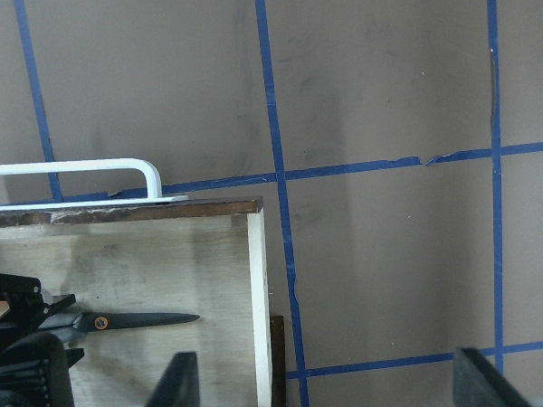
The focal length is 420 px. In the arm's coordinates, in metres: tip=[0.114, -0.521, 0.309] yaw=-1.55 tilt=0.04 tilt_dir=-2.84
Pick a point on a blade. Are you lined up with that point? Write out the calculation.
Blade: at (91, 322)
Where the gripper would land: (300, 221)
Error right in the image ≈ -0.177 m
Error up in the image ≈ -0.059 m
Image right, in the arm's axes = (cos(yaw), sin(yaw)) = (cos(-1.55), sin(-1.55)) = (0.021, -1.000)
Image up, in the arm's axes = (-sin(yaw), cos(yaw)) = (1.000, 0.021)
Move = error right × image right + error up × image up = -0.177 × (0.021, -1.000) + (-0.059) × (1.000, 0.021) = (-0.063, 0.176) m
New position = tip + move = (0.114, -0.521) + (-0.063, 0.176) = (0.051, -0.345) m
Length of the move = √((-0.063)² + 0.176²) = 0.187 m
Lined up (within 0.02 m)? 0.187 ≥ 0.02, so no
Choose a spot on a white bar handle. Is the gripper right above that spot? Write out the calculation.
White bar handle: at (146, 167)
Where the gripper would land: (300, 221)
Error right in the image ≈ -0.117 m
Error up in the image ≈ 0.068 m
Image right, in the arm's axes = (cos(yaw), sin(yaw)) = (cos(-1.55), sin(-1.55)) = (0.021, -1.000)
Image up, in the arm's axes = (-sin(yaw), cos(yaw)) = (1.000, 0.021)
Move = error right × image right + error up × image up = -0.117 × (0.021, -1.000) + 0.068 × (1.000, 0.021) = (0.066, 0.118) m
New position = tip + move = (0.114, -0.521) + (0.066, 0.118) = (0.180, -0.403) m
Length of the move = √(0.066² + 0.118²) = 0.135 m
Lined up (within 0.02 m)? 0.135 ≥ 0.02, so no
